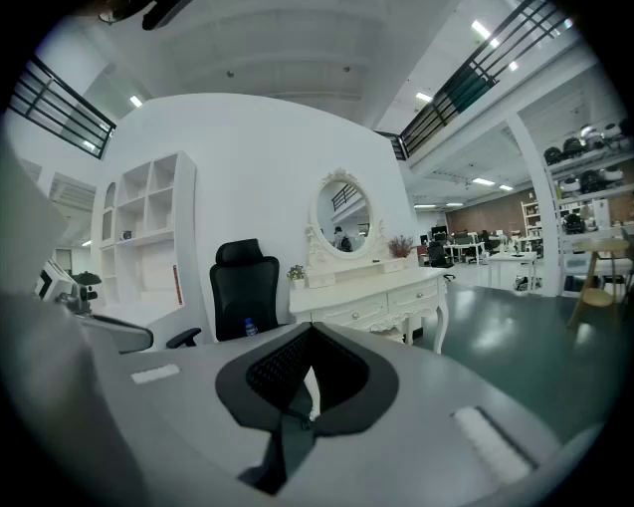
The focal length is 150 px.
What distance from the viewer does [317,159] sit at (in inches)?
45.23

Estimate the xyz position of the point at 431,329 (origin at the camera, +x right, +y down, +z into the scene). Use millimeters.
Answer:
(1208, 805, 1272)

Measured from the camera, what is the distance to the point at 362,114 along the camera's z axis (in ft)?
9.65

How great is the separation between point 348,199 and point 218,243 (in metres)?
1.10

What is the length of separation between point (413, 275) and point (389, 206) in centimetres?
66.1

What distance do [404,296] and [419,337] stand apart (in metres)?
0.93

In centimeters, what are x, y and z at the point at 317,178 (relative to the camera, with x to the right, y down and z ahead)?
(0.8, -60.7, 114.4)

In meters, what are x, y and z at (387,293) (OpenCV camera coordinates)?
(0.364, 0.206, 0.722)

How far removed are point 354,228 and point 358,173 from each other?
1.612ft

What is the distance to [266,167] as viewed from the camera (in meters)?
1.10

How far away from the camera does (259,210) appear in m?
1.09

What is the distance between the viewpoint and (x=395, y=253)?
113.1 centimetres

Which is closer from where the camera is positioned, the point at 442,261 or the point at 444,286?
the point at 444,286

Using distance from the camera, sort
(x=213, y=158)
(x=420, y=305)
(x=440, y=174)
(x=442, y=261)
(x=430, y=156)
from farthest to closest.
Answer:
(x=442, y=261) > (x=440, y=174) > (x=430, y=156) > (x=213, y=158) > (x=420, y=305)

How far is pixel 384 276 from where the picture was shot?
962mm

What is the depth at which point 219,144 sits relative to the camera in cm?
104.8

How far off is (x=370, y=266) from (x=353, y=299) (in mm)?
449

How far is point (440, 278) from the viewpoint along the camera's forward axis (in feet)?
2.54

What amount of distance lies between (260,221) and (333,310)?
0.83 metres

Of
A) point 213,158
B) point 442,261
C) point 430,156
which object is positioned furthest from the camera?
point 442,261

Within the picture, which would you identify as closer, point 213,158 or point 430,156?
point 213,158

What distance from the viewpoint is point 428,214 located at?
15.844ft

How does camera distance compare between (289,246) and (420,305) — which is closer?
(420,305)
